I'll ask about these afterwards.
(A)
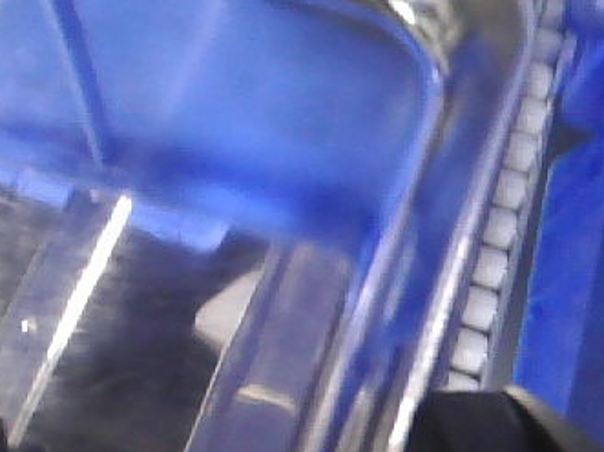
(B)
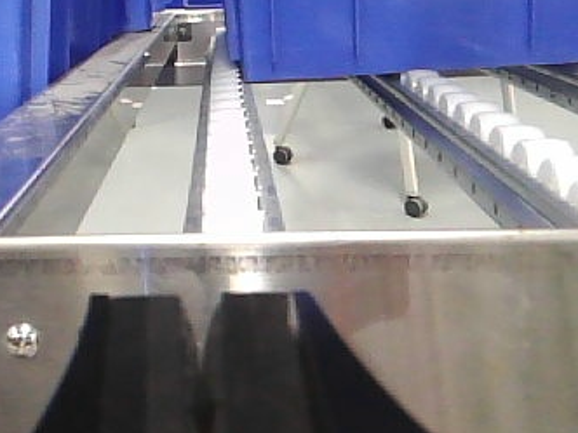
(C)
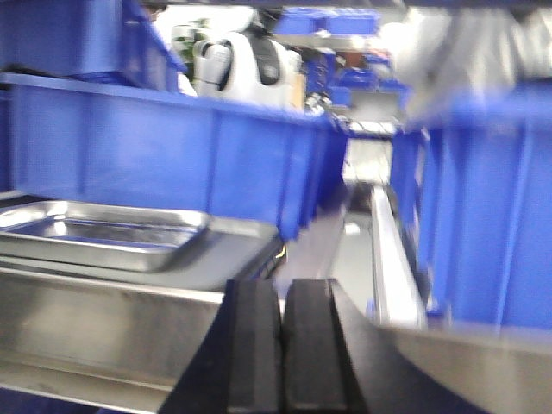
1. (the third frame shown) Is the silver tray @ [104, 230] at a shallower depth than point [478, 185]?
no
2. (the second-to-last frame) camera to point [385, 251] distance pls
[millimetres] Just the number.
226
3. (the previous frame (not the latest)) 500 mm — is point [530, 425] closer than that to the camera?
yes
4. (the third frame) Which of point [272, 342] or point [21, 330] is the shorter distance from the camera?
point [272, 342]
